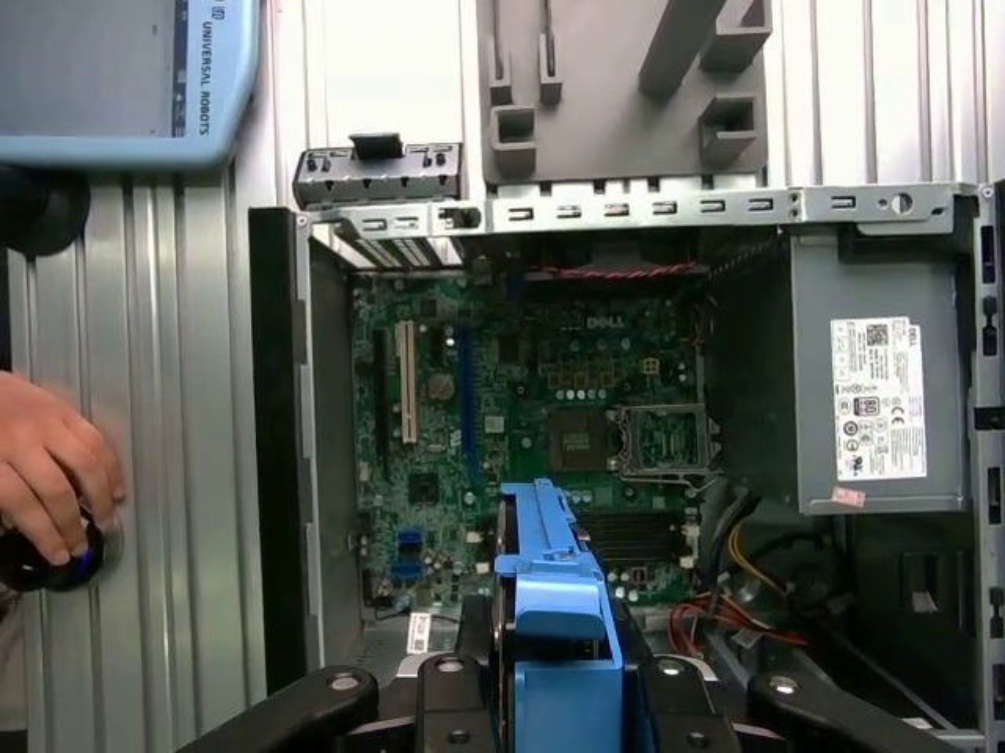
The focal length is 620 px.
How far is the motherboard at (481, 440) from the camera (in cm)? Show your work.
Real span ≈ 24.4 cm
Edge pixels: (357, 442), (709, 437)
Span in pixels = √((709 - 357)² + (442 - 437)²) = 352 px
Distance from the camera = focal length · real span / span in pixels = 620 · 24.4 / 352 = 43.0 cm
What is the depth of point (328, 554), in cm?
34.1
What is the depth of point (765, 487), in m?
0.34
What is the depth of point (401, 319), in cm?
44.2
